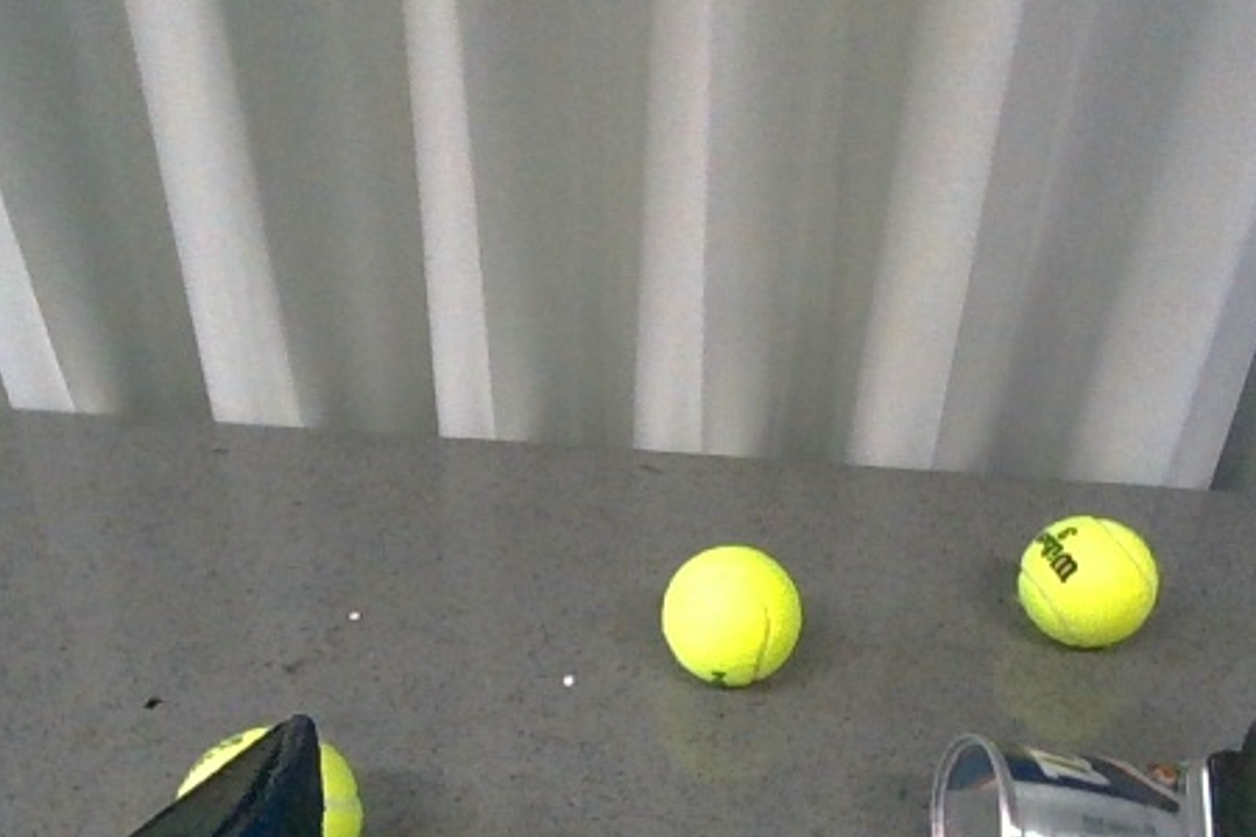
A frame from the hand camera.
**Question:** In the real world, how wide is the ball at 732,612? Tell me briefly.
**Answer:** Probably around 6.7 cm.

**Question:** How far away does the ball at 732,612 sit from the point where this was shot? Tell me briefly.
**Answer:** Maybe 52.3 cm.

